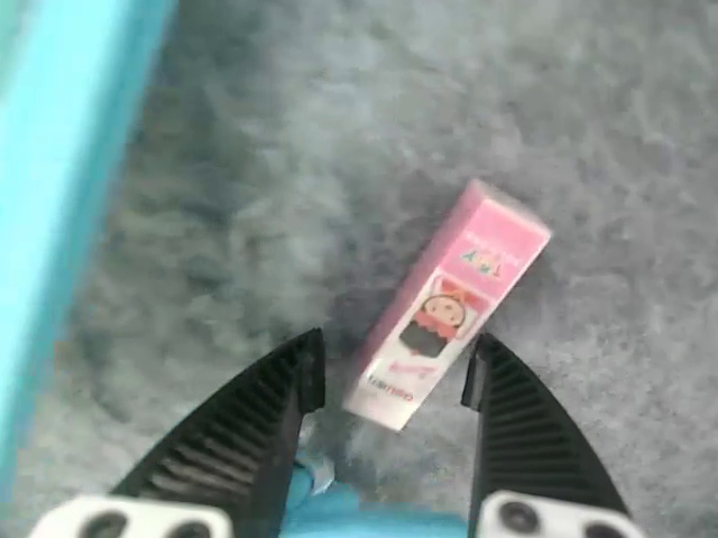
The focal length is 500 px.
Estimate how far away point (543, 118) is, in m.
0.112
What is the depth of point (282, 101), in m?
0.109
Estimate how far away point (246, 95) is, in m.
0.108
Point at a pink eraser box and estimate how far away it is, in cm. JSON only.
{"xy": [489, 240], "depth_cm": 10.4}
